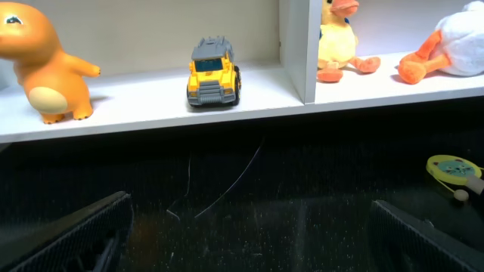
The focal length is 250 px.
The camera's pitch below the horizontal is 34°.
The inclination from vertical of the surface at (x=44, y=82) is 17°.
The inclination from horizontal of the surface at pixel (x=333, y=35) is 57°.
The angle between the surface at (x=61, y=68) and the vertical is 10°.
